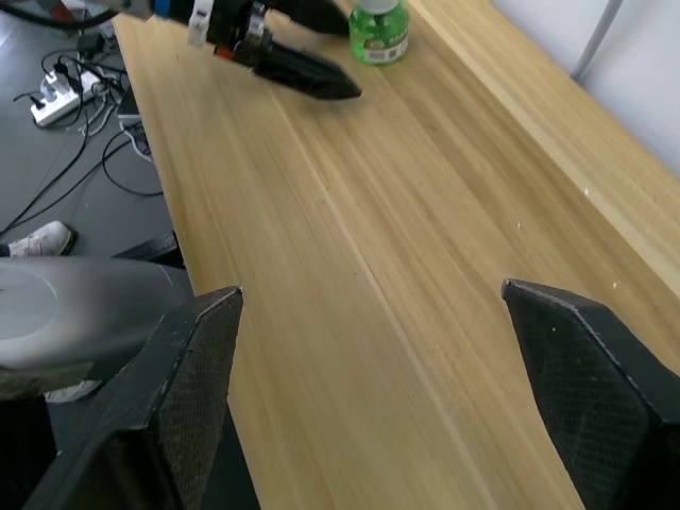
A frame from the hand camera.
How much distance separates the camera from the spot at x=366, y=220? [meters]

about 0.260 meters

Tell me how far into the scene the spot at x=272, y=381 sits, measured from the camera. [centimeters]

about 21.9 centimeters

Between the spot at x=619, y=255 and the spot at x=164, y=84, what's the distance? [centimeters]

about 35.0 centimeters

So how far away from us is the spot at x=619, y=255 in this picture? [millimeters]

about 235 millimeters

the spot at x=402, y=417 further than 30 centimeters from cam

nope

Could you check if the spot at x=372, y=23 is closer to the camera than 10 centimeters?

nope

